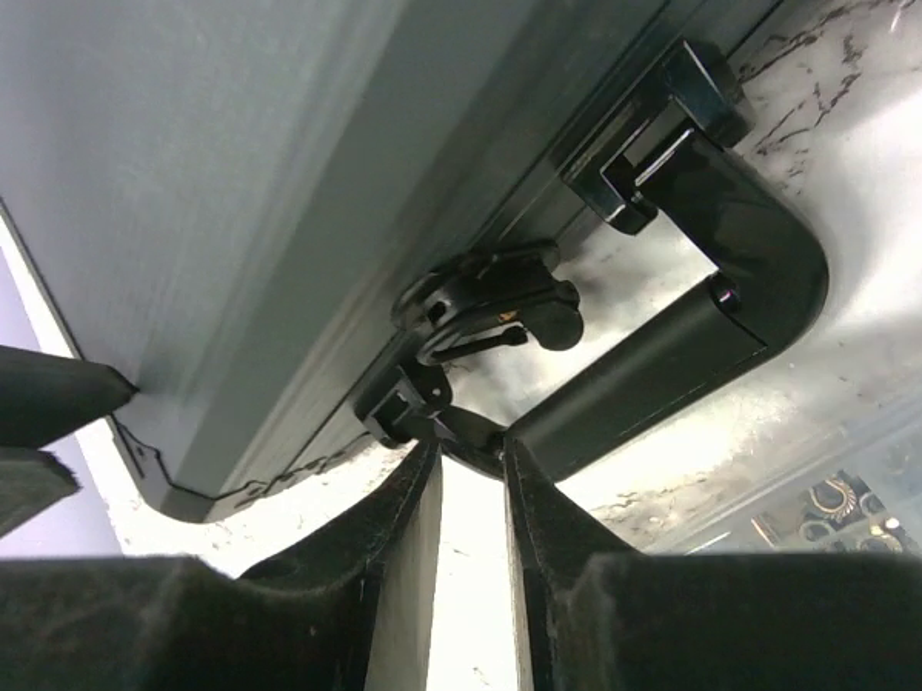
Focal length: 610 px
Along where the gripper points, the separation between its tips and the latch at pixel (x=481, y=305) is 3 cm.
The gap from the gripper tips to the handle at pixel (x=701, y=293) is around 7 cm.
